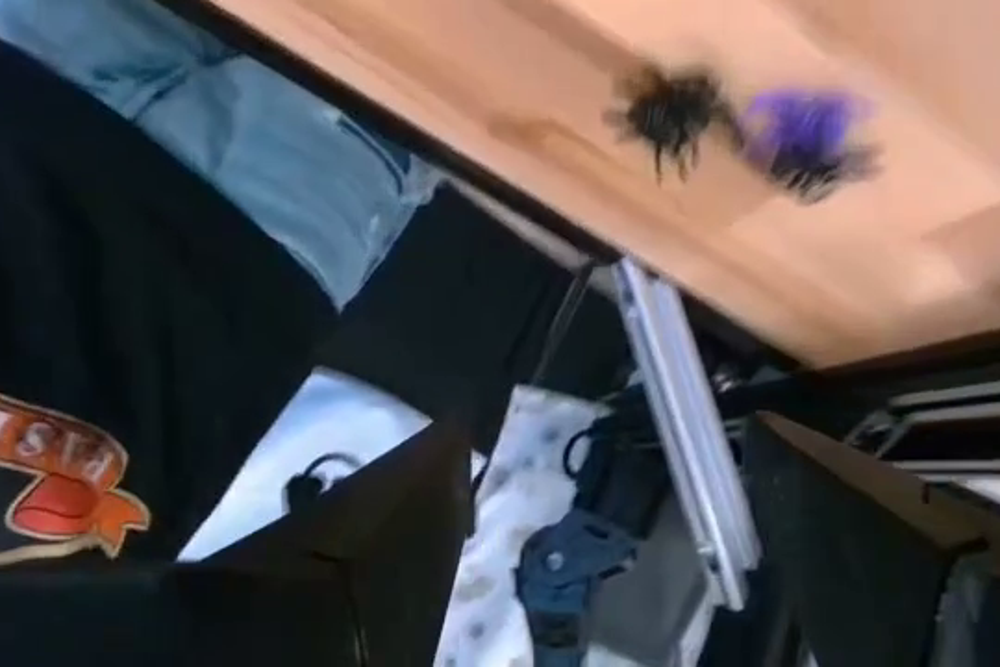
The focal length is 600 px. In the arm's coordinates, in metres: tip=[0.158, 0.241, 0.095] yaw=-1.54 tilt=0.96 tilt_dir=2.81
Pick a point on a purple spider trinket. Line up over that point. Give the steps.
Purple spider trinket: at (797, 121)
Going straight down, the gripper lands at: (799, 53)
Error right in the image: about 0.006 m
Error up in the image: about -0.020 m
Image right, in the arm's axes = (cos(yaw), sin(yaw)) = (cos(-1.54), sin(-1.54)) = (0.031, -1.000)
Image up, in the arm's axes = (-sin(yaw), cos(yaw)) = (1.000, 0.031)
Move = error right * image right + error up * image up = 0.006 * (0.031, -1.000) + (-0.020) * (1.000, 0.031) = (-0.020, -0.007) m
Target = tip + move = (0.158, 0.241) + (-0.020, -0.007) = (0.138, 0.234) m
Distance to move = sqrt((-0.020)^2 + (-0.007)^2) = 0.021 m
Lined up before moving (within 0.02 m)? 0.021 >= 0.02, so no
